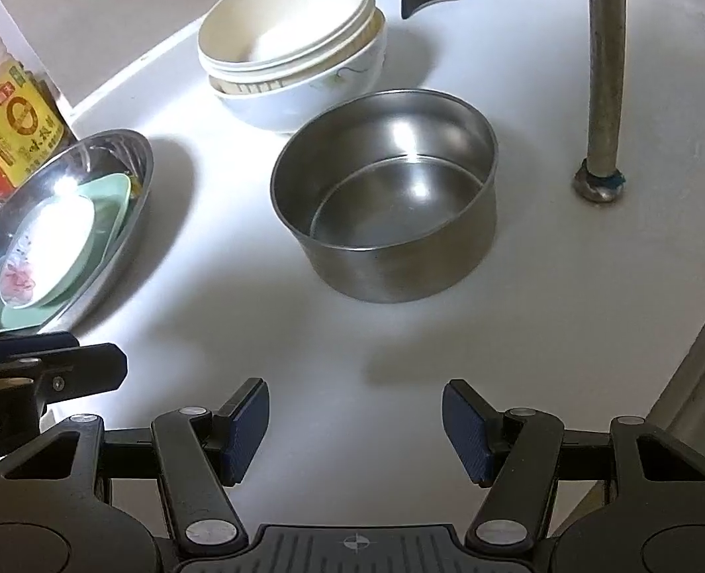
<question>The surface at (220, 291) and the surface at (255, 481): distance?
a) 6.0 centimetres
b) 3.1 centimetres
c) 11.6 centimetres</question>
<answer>c</answer>
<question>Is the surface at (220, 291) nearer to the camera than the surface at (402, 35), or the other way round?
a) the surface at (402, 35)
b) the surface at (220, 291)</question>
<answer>b</answer>
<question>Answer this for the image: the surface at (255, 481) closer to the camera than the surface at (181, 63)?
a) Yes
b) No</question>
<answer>a</answer>
